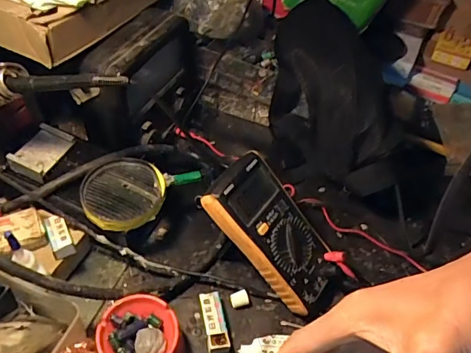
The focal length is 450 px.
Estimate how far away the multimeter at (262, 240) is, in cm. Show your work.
Opposite edges: (222, 172), (324, 290)
Physical span ≈ 16.7 cm
Span in pixels = √((324 − 222)² + (290 − 172)²) = 156 px
Distance = focal length × physical span / span in pixels = 450 × 16.7 / 156 = 48.2 cm
